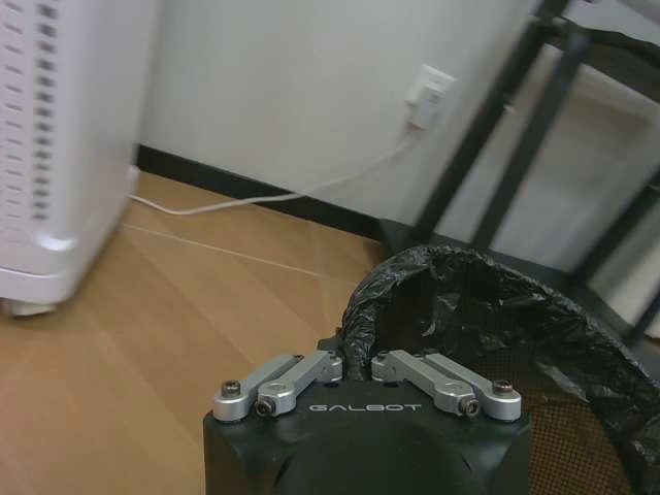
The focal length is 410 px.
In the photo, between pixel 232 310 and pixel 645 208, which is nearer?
pixel 232 310

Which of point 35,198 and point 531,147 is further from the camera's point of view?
point 531,147

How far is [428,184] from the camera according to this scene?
1032 millimetres

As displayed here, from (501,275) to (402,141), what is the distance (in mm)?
750

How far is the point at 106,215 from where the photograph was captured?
569mm

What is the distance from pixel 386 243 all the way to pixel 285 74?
0.425 metres

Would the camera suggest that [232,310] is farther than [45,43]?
Yes

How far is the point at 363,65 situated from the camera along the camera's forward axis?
2.818ft

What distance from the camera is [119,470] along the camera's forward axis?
16.00 inches

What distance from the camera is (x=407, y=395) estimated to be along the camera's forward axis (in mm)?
157

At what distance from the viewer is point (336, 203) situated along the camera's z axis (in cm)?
102.9

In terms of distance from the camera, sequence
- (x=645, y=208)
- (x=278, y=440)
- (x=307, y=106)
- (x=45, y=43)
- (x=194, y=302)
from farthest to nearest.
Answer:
1. (x=645, y=208)
2. (x=307, y=106)
3. (x=194, y=302)
4. (x=45, y=43)
5. (x=278, y=440)

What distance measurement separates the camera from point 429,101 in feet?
2.913

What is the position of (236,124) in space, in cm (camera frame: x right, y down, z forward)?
(-21.2, -28.7, 89.3)

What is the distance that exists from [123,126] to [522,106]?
85.6 centimetres

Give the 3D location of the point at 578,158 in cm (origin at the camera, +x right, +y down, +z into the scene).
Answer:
(63.4, -24.9, 104.4)

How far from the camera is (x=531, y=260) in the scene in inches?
47.53

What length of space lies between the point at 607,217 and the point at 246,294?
1.057 meters

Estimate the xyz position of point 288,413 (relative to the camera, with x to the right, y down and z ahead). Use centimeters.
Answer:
(-1.6, 5.8, 14.9)

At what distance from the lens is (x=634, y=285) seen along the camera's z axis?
3.635ft

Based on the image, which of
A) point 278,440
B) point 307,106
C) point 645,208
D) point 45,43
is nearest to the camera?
point 278,440

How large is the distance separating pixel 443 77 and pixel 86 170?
0.750 m

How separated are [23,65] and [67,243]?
18.9 centimetres
